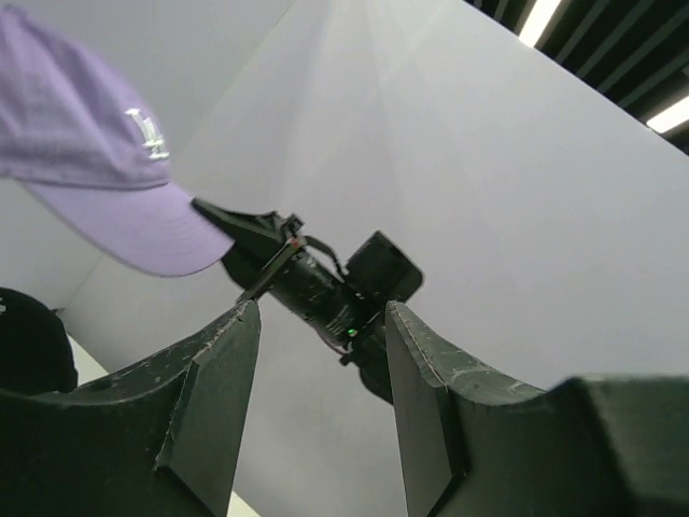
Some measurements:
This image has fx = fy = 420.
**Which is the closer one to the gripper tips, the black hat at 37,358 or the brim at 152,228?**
the brim

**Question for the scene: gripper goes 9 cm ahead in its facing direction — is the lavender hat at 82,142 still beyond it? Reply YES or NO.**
YES

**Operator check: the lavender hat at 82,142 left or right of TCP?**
left

